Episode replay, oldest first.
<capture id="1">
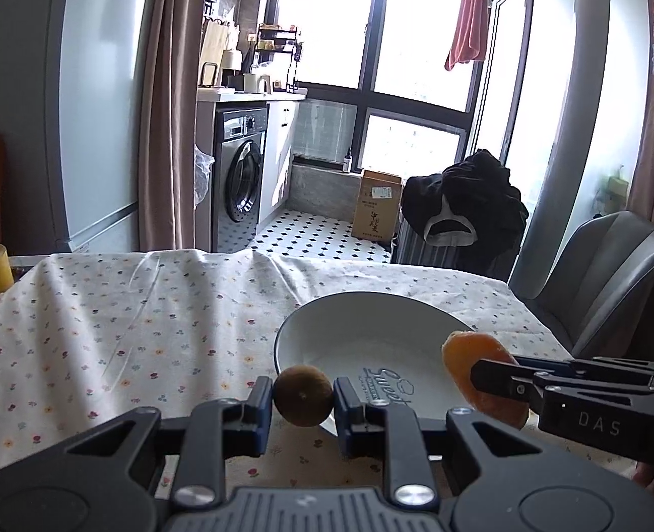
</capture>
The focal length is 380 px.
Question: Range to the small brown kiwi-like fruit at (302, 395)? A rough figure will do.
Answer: Approx. 5 inches

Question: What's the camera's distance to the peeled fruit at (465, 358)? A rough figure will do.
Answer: Approx. 8 inches

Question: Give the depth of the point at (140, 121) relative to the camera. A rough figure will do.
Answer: Approx. 38 inches

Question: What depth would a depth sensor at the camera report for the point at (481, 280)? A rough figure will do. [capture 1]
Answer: Approx. 22 inches

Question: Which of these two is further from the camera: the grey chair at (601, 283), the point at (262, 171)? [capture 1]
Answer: The point at (262, 171)

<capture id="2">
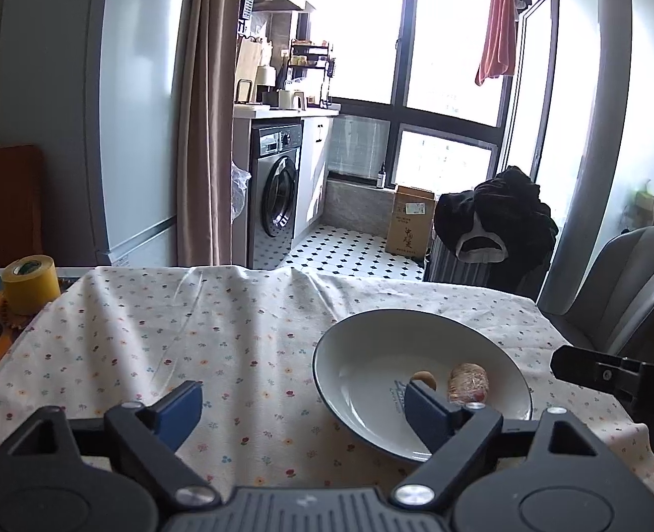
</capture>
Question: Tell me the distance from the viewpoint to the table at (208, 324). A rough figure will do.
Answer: Approx. 16 inches

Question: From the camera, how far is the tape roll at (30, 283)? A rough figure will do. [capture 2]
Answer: Approx. 14 inches

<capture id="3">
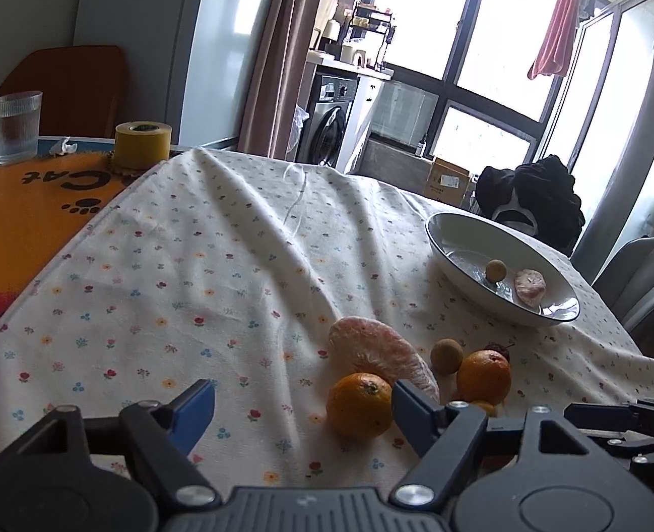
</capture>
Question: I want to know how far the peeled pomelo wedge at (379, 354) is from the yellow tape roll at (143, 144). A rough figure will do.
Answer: Approx. 15 inches

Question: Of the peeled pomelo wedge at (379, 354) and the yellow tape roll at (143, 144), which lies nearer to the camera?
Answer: The peeled pomelo wedge

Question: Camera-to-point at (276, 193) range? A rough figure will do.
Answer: Approx. 18 inches

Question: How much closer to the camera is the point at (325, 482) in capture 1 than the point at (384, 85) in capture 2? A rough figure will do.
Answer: 92 inches

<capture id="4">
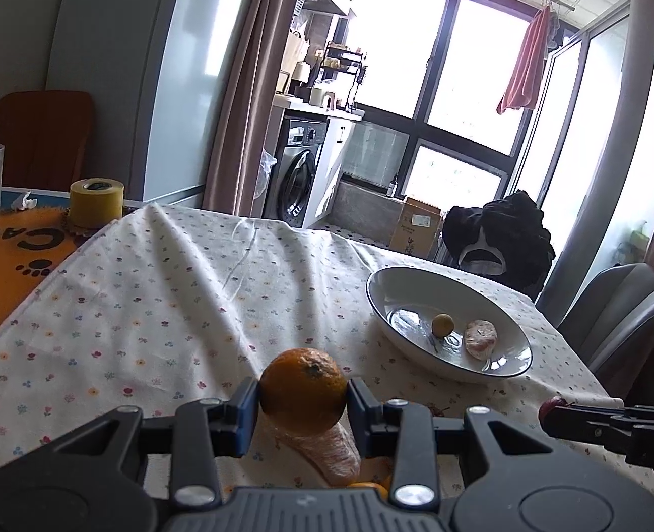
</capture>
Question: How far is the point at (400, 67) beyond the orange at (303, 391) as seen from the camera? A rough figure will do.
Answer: Approx. 98 inches

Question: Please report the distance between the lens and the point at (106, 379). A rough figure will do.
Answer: Approx. 9 inches

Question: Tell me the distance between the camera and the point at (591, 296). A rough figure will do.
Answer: Approx. 44 inches

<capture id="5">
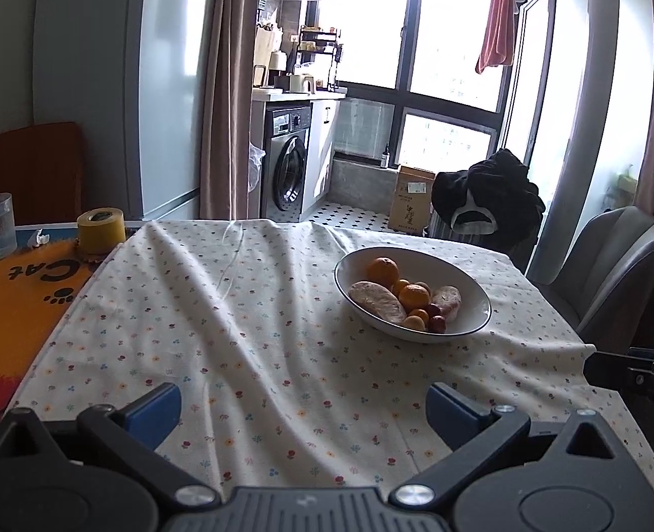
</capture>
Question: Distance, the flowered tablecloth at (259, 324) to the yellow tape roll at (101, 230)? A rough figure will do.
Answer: Approx. 12 inches

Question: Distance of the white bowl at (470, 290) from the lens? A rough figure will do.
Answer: Approx. 19 inches

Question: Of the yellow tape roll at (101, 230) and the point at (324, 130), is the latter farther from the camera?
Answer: Yes

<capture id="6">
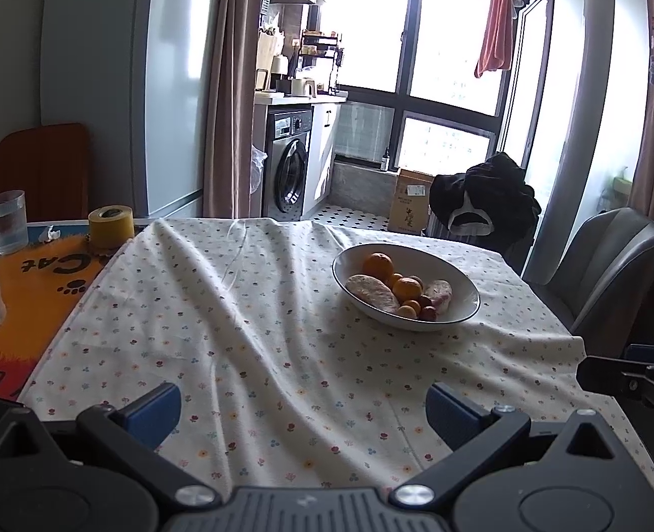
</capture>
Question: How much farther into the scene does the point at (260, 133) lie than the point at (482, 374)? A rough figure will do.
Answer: Approx. 51 inches

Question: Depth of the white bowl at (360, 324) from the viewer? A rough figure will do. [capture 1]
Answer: Approx. 14 inches

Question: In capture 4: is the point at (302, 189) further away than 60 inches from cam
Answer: Yes

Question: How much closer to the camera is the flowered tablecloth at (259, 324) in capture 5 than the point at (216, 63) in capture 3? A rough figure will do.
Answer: 20 inches

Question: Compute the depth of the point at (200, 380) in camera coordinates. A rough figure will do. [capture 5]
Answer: Approx. 13 inches

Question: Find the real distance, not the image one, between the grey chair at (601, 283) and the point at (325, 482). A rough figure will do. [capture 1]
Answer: Approx. 44 inches

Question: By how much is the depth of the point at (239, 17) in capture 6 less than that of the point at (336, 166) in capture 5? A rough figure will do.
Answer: 72 inches

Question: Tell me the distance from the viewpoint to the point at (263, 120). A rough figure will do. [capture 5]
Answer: Approx. 64 inches

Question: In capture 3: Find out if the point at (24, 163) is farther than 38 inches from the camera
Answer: No

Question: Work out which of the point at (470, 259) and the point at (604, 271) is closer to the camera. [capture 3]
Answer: The point at (470, 259)

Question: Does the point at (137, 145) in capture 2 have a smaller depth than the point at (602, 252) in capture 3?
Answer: Yes

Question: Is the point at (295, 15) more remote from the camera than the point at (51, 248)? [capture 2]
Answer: Yes

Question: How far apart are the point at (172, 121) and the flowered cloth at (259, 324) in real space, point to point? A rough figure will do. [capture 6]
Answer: Approx. 36 inches

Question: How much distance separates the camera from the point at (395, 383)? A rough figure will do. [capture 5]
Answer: Approx. 14 inches

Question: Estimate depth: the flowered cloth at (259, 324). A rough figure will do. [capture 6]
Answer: Approx. 17 inches

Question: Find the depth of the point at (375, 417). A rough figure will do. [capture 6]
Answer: Approx. 13 inches

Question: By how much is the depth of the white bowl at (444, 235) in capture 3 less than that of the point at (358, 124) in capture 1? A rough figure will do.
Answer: 88 inches

